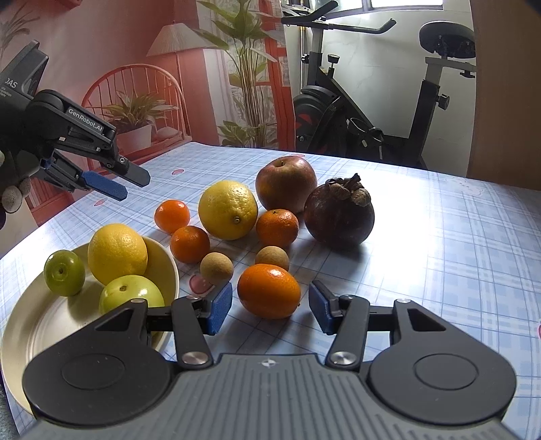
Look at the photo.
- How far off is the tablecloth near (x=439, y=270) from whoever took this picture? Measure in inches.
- The tablecloth near (x=439, y=270) sits about 6.7 inches away.
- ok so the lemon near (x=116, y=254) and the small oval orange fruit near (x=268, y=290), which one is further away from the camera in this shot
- Farther: the lemon
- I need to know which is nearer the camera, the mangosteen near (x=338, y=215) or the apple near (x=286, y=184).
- The mangosteen sits closer.
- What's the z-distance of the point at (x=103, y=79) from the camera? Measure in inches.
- The point at (x=103, y=79) sits about 25.0 inches away.
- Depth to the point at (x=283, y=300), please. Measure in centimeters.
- That's 13.1 centimeters.
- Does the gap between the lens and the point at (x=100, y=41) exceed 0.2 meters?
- Yes.
